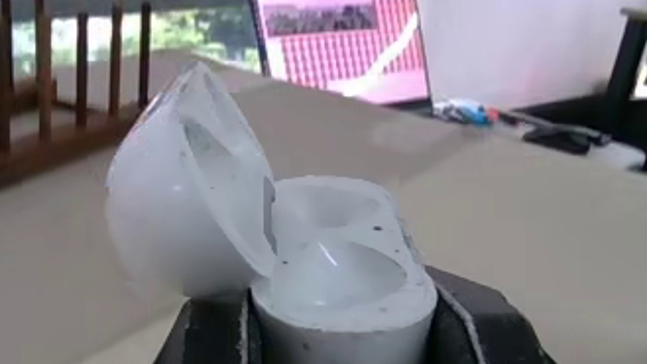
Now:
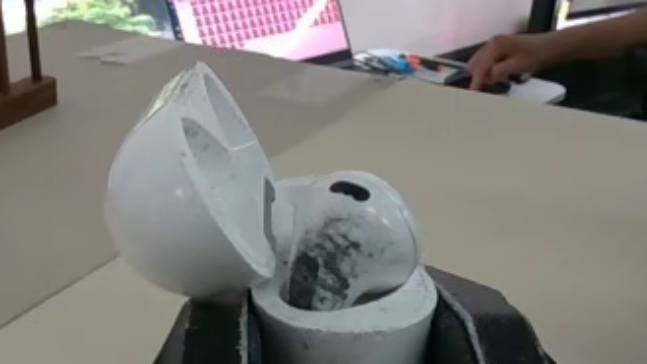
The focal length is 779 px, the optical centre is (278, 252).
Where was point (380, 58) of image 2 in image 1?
[459, 108]
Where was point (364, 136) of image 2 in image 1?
[455, 190]
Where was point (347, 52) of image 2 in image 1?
[427, 100]
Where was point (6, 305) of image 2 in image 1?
[118, 322]
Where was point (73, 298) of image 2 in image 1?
hidden
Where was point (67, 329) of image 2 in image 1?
hidden
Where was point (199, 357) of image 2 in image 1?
on the gripper
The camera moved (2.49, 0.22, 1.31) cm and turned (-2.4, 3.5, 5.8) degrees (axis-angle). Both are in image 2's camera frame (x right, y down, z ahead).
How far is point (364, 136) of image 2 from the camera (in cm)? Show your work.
Match in image 1: (455, 190)
Lens distortion: small
Corrected for the turn = (455, 190) rotated by (2.4, -3.5, -5.8) degrees = (398, 143)
Disparity in x = 398 - 364 = 34 px
Pixels from centre = 398 - 278 = 120 px
Depth = (focal length * move right - pixels from centre * move ahead) / disparity = (779 * 2.49 - 120 * 1.31) / 34 = (1939.71 - 157.2) / 34 = 1782.51 / 34 = 52.4 cm
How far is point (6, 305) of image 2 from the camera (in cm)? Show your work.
Match in image 1: (118, 322)
Lens distortion: small
Corrected for the turn = (118, 322) rotated by (2.4, -3.5, -5.8) degrees = (75, 308)
Disparity in x = 75 - 6 = 69 px
Pixels from centre = 75 - 278 = -203 px
Depth = (focal length * move right - pixels from centre * move ahead) / disparity = (779 * 2.49 - (-203) * 1.31) / 69 = (1939.71 - (-265.93)) / 69 = 2205.64 / 69 = 32.0 cm
